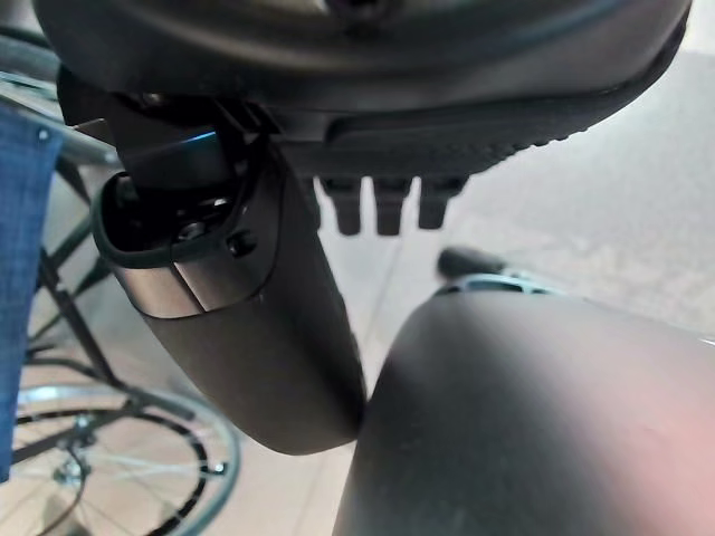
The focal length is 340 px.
[INFO] closest between the spot at pixel (x=426, y=332) and the spot at pixel (x=441, y=507): The spot at pixel (x=441, y=507).
[INFO] range to the spot at pixel (x=226, y=409): 7.7cm.
[INFO] range to the spot at pixel (x=275, y=236): 6.0cm.
